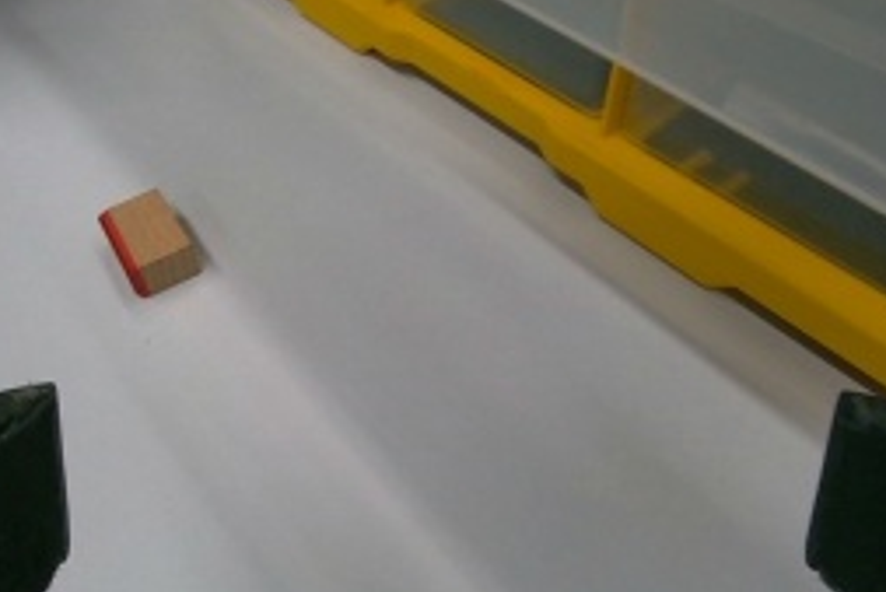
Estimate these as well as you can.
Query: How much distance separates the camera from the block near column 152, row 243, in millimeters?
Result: Roughly 267 mm
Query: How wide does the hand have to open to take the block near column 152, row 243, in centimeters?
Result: Roughly 2.7 cm
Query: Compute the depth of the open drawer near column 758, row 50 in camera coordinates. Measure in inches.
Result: Roughly 7.9 in
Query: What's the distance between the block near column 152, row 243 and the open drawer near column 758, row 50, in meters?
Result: Roughly 0.195 m
